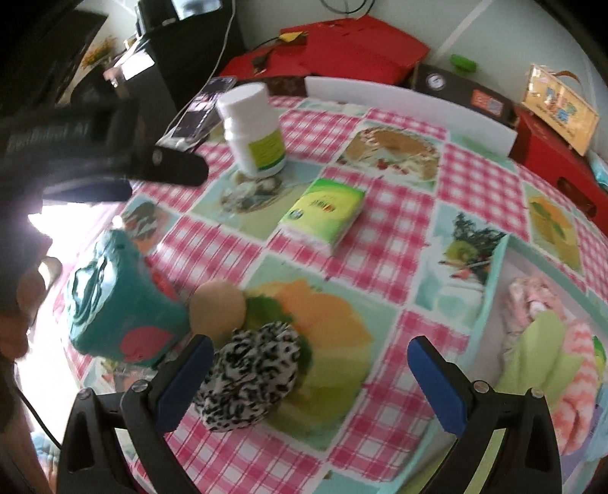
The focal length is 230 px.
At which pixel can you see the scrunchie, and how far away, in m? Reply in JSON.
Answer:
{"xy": [247, 376], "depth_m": 0.115}

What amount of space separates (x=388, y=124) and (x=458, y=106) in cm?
14.3

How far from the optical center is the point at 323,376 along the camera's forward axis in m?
0.143

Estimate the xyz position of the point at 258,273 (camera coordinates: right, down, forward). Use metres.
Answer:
(-0.040, 0.005, 0.187)

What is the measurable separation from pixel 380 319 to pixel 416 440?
0.093 metres

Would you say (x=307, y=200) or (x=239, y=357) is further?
(x=307, y=200)

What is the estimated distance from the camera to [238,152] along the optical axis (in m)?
0.212

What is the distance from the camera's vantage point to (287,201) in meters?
0.223

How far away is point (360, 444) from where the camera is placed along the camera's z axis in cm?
11.8

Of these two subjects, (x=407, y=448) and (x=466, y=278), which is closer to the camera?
(x=407, y=448)

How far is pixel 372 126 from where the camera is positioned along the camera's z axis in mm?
270

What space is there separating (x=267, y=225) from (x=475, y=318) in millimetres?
196

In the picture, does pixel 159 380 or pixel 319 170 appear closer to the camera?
pixel 159 380

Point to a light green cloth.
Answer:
(532, 357)

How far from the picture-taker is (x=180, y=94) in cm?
43.0

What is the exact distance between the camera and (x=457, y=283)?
0.160 m

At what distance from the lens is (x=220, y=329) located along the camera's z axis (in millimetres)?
158

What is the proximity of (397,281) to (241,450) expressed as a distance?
6.73 inches

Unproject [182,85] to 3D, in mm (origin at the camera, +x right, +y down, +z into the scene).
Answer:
(-338, -494, 417)

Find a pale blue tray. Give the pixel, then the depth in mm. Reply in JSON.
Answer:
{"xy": [494, 281], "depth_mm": 130}
